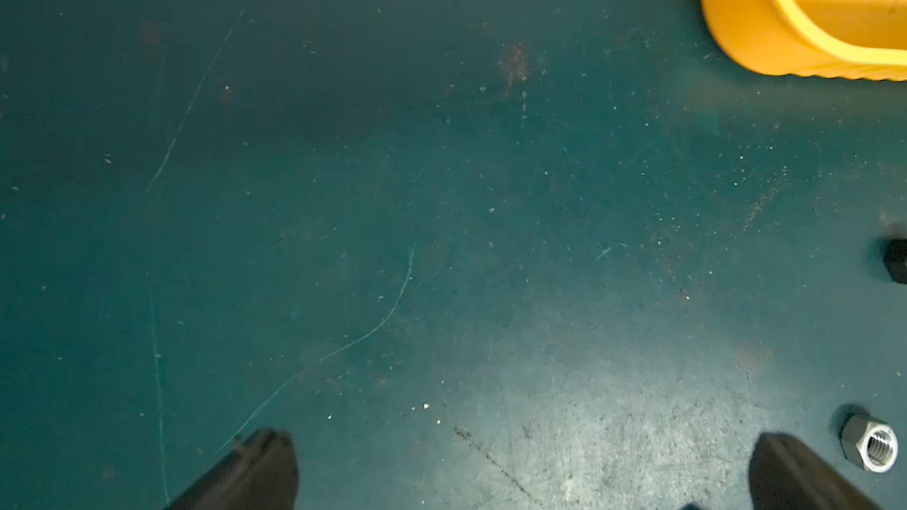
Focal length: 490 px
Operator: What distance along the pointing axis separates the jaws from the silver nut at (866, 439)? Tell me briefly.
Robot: 107 millimetres forward.
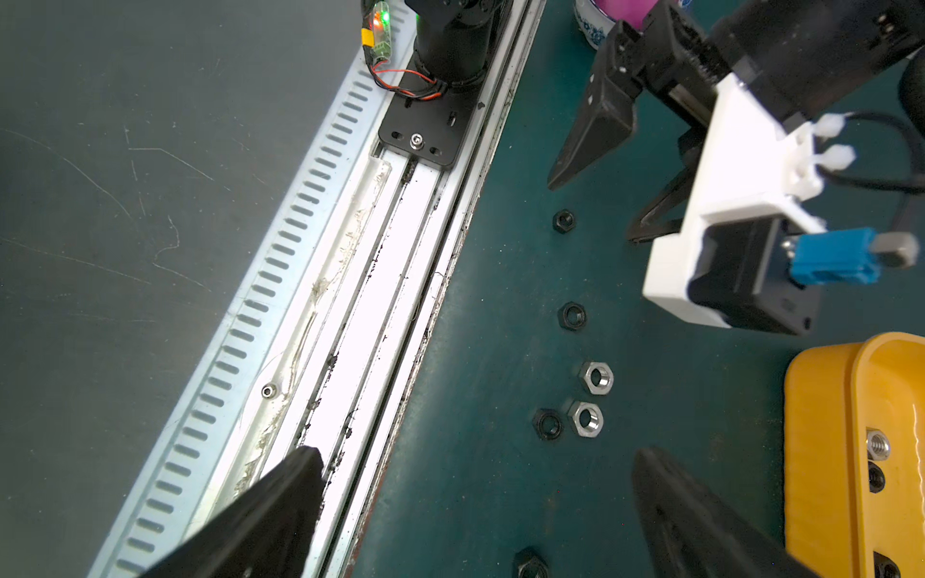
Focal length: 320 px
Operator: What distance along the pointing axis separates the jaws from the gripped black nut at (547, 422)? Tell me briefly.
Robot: 127 millimetres forward.
